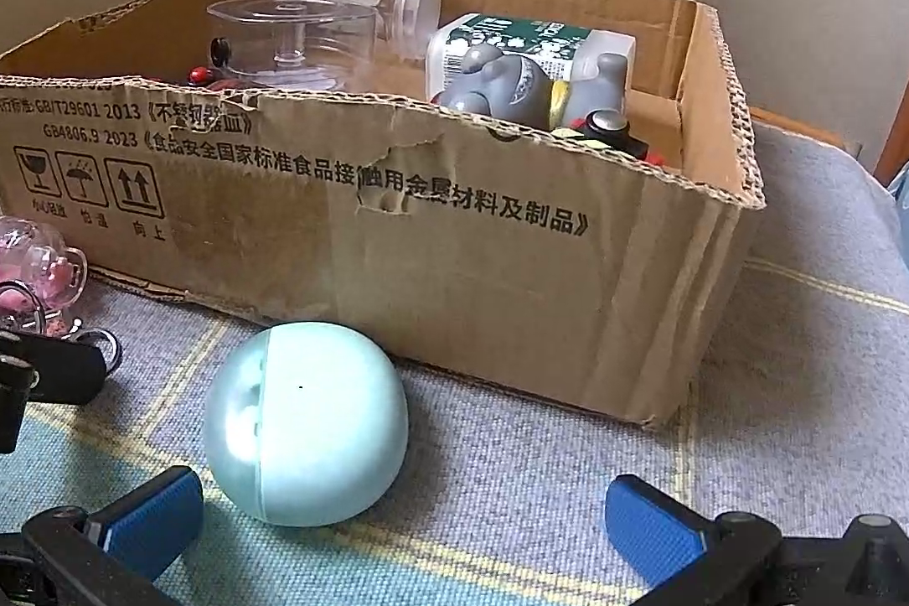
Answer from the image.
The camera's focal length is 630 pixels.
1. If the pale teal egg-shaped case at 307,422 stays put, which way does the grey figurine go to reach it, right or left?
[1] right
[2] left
2
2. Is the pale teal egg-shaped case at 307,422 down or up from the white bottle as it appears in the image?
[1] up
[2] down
2
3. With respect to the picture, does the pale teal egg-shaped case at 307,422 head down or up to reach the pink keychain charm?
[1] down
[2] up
2
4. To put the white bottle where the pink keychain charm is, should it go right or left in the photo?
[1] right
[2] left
2
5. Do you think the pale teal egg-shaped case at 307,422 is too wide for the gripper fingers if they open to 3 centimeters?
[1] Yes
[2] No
1
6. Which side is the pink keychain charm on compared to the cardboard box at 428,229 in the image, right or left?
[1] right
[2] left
2
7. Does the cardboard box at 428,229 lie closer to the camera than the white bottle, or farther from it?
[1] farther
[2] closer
2
